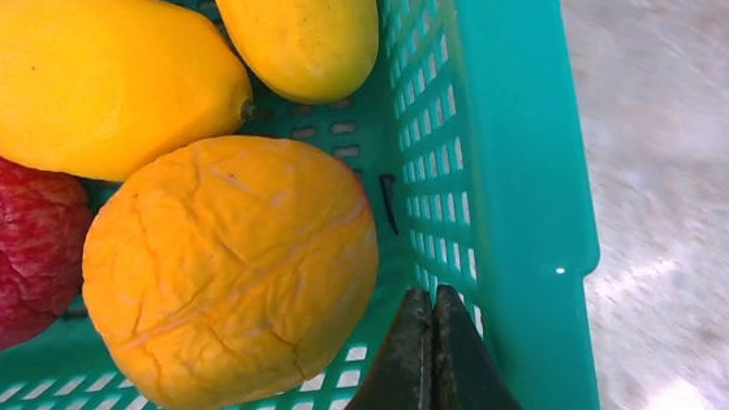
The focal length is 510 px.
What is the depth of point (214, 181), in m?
0.114
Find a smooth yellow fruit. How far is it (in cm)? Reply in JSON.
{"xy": [111, 77], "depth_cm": 12.6}
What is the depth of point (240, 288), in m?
0.108
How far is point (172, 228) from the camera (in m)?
0.107
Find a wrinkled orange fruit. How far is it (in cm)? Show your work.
Location: (234, 266)
Endpoints: (194, 141), (267, 395)
Span in the image = sqrt((267 - 194)^2 + (395 - 141)^2) = 264 px
Real span ≈ 6.1 cm
Depth = focal length * real span / span in the image = 510 * 6.1 / 264 = 11.8 cm
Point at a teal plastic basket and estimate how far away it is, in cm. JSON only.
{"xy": [503, 77], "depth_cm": 8.6}
